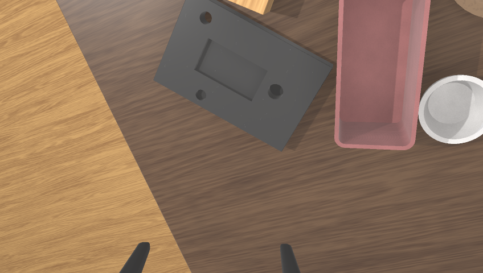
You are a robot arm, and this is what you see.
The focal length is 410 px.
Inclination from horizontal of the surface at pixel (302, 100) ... 0 degrees
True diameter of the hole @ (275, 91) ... 1.5 centimetres
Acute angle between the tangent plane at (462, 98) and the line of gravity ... 90 degrees
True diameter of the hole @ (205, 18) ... 1.2 centimetres
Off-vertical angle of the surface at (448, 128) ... 24 degrees
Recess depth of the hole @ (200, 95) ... 0.6 centimetres
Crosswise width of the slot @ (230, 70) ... 3.5 centimetres
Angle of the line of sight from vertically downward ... 25 degrees
